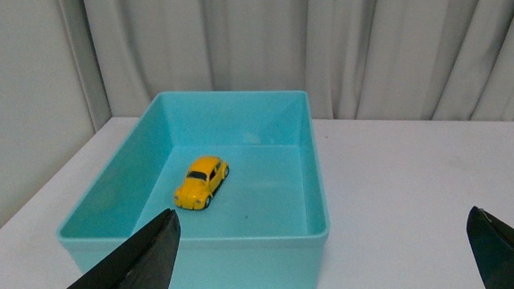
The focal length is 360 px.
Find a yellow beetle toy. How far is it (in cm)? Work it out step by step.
Position in the image: (202, 182)
Opposite edges: (184, 209), (216, 157)
Size in pixels = sqrt((216 - 184)**2 + (209 - 157)**2) = 61 px
Physical size ~ 8.2 cm
Distance = focal length * physical size / size in pixels = 360 * 8.2 / 61 = 48.4 cm
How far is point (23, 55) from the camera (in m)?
0.488
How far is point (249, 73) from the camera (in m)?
0.587
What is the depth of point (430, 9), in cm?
52.5
